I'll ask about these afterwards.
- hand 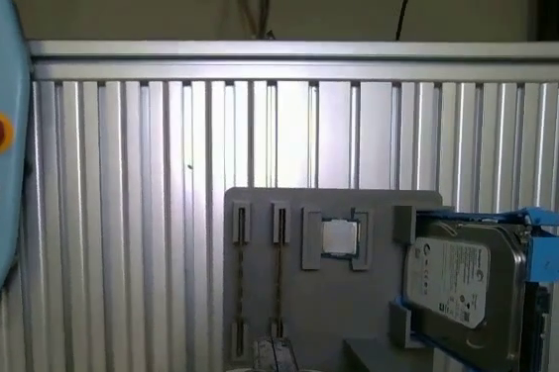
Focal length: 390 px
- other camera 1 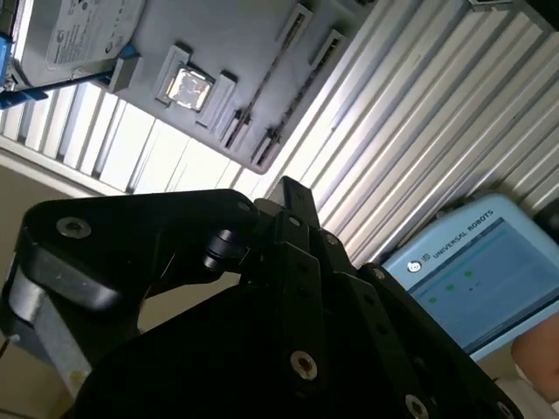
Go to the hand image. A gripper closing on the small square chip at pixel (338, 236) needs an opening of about 0.032 metres.
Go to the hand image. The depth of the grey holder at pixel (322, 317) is 0.375 metres.
